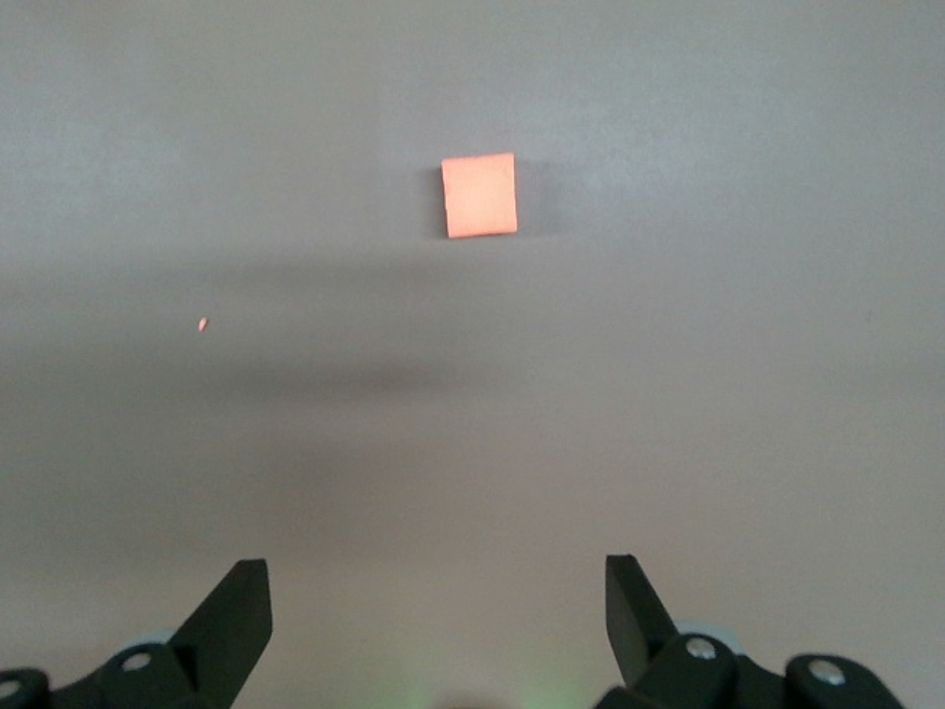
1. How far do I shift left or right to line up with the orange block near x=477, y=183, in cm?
Right: 1.5 cm.
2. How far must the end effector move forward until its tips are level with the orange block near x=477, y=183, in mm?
329 mm.
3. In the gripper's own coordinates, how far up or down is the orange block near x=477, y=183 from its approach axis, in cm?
Up: 16.6 cm.
